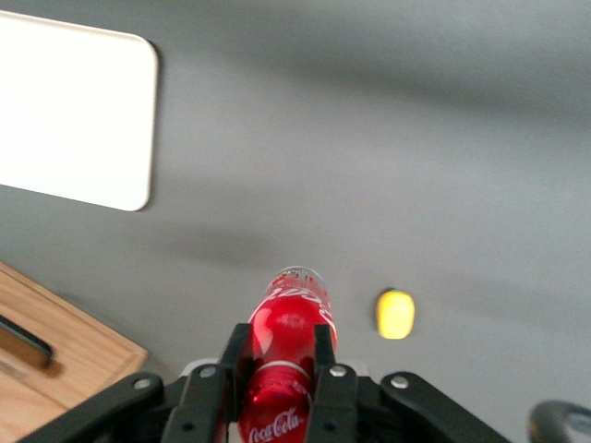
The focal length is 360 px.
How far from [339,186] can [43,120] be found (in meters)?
0.48

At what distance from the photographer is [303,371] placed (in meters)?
0.14

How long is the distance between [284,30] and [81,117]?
342 millimetres

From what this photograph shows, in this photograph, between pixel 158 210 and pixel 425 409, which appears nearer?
pixel 425 409

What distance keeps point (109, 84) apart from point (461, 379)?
74.1 centimetres

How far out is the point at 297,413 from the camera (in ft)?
0.40

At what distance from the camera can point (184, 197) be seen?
56.7 cm

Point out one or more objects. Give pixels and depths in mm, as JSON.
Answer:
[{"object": "bottle", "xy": [288, 327], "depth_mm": 169}]

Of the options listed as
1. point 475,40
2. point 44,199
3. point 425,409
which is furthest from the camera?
point 44,199

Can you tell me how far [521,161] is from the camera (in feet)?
1.66

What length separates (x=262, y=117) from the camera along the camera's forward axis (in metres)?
0.53

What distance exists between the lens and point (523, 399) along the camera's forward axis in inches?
23.50

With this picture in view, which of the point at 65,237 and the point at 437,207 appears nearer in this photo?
the point at 437,207

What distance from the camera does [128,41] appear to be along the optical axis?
519mm

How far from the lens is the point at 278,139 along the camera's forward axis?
20.94 inches

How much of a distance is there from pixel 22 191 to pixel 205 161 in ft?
1.07

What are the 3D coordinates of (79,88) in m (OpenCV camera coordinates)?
(-0.338, -0.206, 0.542)

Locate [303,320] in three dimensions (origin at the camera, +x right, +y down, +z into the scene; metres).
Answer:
(0.002, 0.048, 0.174)
